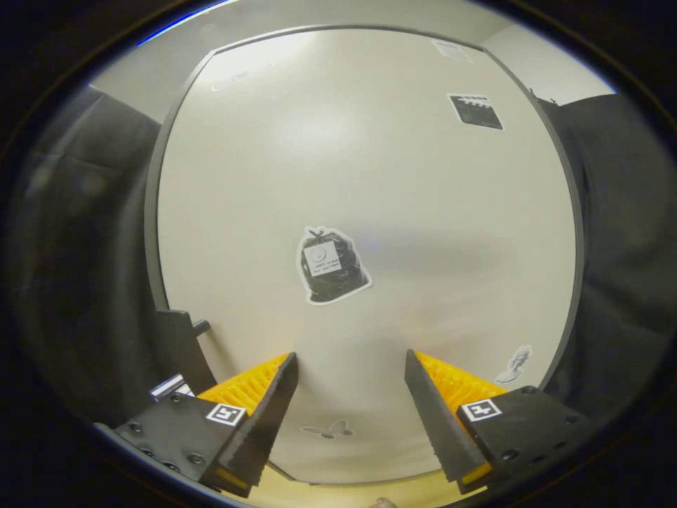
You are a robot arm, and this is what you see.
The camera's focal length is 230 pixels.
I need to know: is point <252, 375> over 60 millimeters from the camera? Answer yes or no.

yes

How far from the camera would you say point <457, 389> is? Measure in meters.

0.085

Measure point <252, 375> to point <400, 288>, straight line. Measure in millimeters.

110

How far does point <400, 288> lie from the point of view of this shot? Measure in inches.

5.6

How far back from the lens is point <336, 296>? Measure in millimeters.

145

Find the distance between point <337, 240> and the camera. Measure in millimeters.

145

